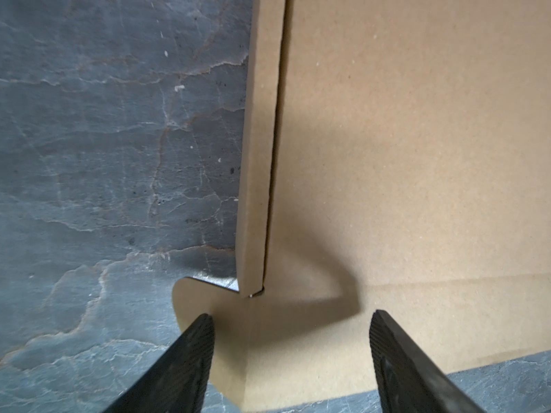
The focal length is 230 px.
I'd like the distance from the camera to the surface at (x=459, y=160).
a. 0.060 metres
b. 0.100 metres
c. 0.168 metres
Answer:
b
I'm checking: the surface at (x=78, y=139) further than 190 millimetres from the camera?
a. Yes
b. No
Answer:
b
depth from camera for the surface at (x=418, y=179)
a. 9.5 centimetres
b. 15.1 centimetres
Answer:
a
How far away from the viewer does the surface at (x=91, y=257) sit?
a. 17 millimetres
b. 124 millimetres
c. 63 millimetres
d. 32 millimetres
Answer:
b
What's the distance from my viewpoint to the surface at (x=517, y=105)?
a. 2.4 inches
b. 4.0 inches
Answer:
b
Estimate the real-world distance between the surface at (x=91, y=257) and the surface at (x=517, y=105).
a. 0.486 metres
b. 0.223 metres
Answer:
b
